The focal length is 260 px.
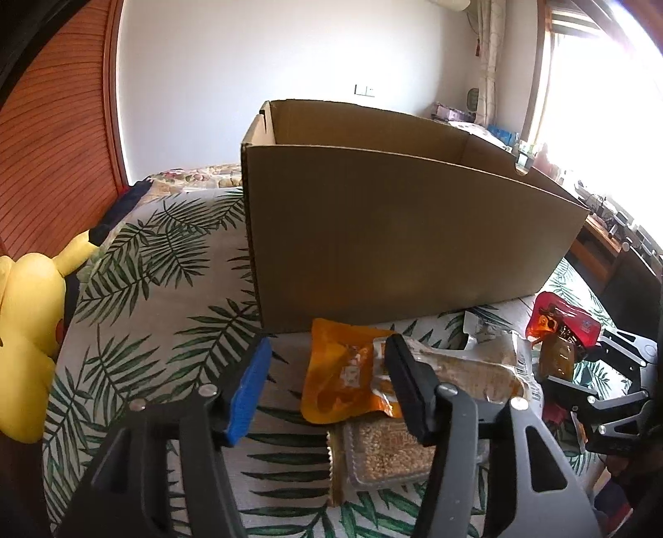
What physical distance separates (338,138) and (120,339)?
31.7 cm

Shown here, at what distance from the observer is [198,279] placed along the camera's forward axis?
194 mm

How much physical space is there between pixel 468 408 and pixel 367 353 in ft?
0.225

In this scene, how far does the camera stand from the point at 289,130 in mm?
273

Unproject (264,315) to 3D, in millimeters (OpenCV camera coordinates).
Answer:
(-39, 25, 149)

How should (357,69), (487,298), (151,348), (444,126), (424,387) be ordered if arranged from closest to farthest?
(424,387) → (151,348) → (487,298) → (444,126) → (357,69)

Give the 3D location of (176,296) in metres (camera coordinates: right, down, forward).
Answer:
(-0.123, 0.017, 0.178)

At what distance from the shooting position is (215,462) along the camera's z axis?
4.5cm

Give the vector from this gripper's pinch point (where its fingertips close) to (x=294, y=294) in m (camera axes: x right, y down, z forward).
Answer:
(-0.019, -0.024, 0.010)

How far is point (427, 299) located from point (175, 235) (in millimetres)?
252

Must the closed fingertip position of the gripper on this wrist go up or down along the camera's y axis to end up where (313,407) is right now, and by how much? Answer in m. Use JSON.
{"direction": "down", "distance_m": 0.027}

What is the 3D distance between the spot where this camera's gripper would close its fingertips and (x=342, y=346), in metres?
0.008

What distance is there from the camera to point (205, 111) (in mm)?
1407

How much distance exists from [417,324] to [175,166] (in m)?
2.121

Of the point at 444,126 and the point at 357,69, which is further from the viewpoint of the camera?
the point at 357,69

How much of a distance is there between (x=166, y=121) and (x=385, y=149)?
1917 mm

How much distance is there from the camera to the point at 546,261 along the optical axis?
179mm

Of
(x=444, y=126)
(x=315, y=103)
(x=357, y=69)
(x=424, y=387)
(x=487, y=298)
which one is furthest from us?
(x=357, y=69)

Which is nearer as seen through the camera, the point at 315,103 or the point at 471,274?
the point at 471,274

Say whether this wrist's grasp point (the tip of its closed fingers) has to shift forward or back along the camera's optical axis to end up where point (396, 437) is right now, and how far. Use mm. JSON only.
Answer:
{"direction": "back", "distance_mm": 26}

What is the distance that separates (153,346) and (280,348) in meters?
0.092

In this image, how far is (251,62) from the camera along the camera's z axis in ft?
4.086

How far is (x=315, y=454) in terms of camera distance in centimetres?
11.0

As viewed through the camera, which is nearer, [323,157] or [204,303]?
[323,157]

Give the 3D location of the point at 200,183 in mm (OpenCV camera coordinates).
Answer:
(-529, -377, 902)

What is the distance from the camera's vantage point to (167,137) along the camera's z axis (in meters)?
1.431

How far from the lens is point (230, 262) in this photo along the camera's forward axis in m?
0.214
